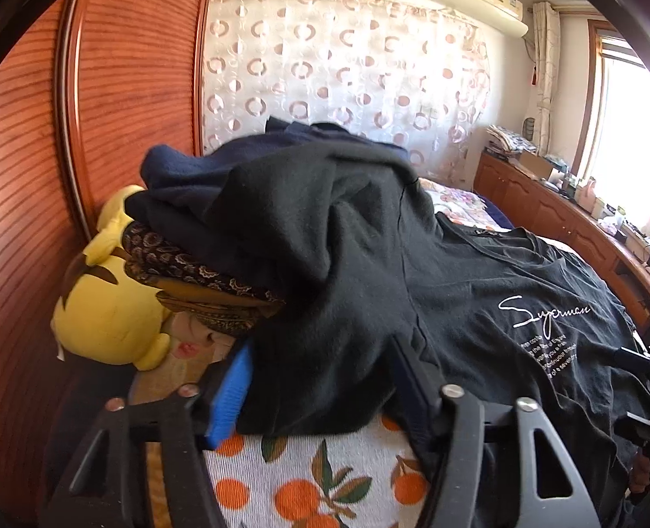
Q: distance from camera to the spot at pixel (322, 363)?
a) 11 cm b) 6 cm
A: a
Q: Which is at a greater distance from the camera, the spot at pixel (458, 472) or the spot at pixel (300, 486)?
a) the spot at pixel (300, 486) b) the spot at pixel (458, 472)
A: a
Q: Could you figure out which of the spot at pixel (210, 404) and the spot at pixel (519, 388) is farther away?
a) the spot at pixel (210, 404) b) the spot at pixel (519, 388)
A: b
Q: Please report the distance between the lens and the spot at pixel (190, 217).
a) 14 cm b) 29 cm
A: a
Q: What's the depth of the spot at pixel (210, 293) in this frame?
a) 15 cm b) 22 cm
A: a
